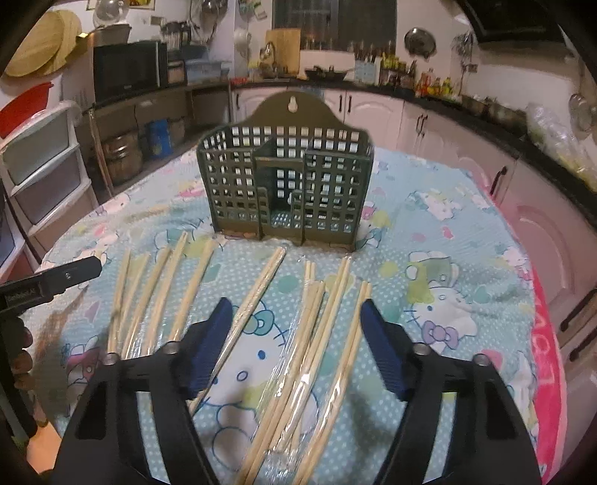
<question>Looking at this photo, is the point at (237, 66) farther from the camera than the point at (355, 186)? Write 1 for yes and 0 for no.</question>
<answer>1</answer>
<question>camera to the point at (387, 143) distance pls
Use centimetres.</question>
<answer>145.4 cm</answer>
<question>From this vantage point, how far off is the point at (383, 266)? Use centimetres.</question>
<answer>23.6 cm</answer>
<question>Find the distance between the point at (387, 143) and the point at (383, 266). Use centimetres.</question>
<answer>154.4 cm</answer>
<question>what is distance of the point at (303, 206) to the camera
Use centimetres.</question>
<answer>23.7 cm</answer>
<question>dist the point at (237, 66) to the point at (355, 186)? Use centimetres.</question>
<answer>205.9 cm</answer>
